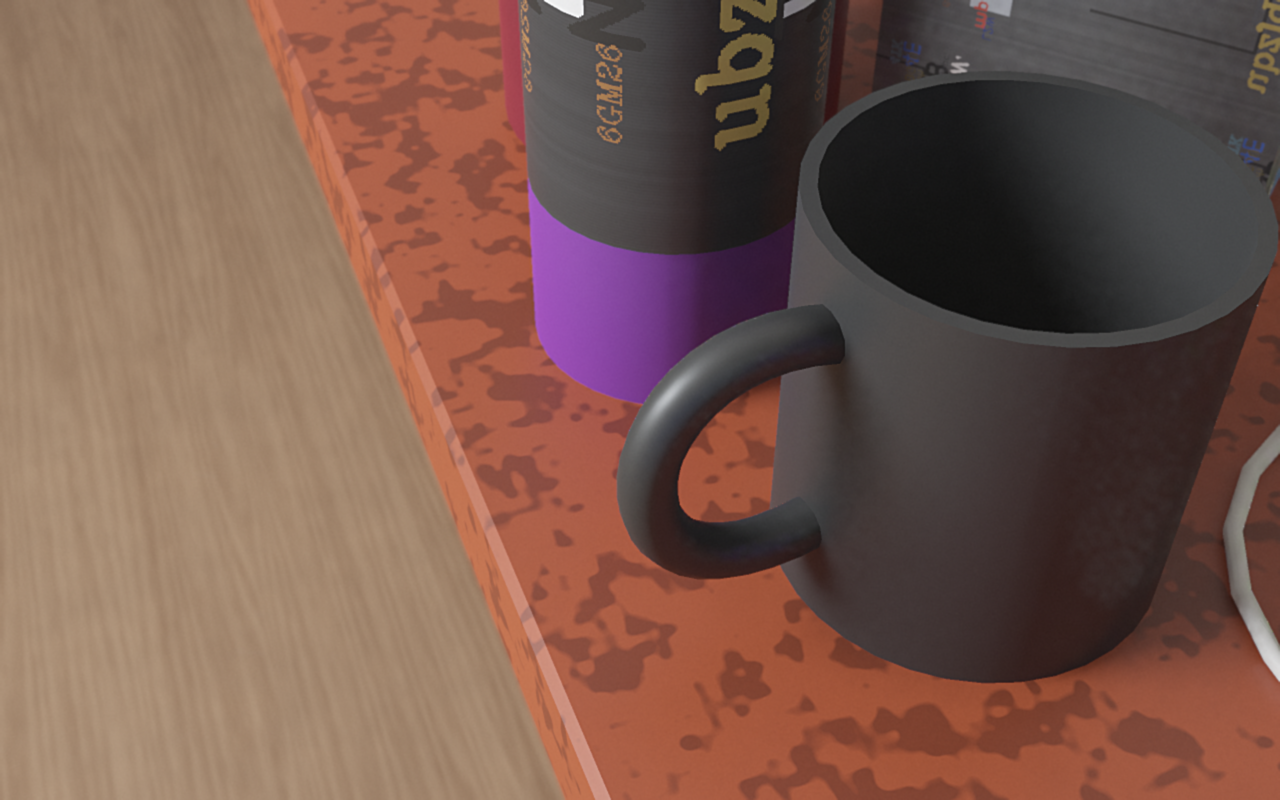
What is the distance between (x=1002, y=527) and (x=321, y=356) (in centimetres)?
121.3

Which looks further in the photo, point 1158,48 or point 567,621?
point 1158,48

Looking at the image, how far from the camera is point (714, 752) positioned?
26.3 cm

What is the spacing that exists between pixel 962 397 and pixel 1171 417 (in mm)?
33

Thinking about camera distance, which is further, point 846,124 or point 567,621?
point 567,621

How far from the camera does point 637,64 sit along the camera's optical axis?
27.1 cm

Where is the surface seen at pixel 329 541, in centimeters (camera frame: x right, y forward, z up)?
(-24.9, 124.2, -11.4)

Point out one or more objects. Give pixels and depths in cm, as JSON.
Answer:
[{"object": "mug", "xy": [960, 425], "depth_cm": 23.4}]

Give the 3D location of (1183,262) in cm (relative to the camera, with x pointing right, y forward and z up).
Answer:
(9.5, 27.1, 2.4)

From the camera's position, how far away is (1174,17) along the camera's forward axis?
13.51 inches

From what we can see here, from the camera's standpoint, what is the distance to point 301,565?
4.014 ft

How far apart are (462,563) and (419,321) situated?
2.943ft

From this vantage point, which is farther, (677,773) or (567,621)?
(567,621)

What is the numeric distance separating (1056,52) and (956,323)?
0.539 feet

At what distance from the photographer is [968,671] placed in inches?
10.70

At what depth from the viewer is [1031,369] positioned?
224 millimetres

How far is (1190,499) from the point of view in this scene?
0.31 meters

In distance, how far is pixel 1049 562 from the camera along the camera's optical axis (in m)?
0.25
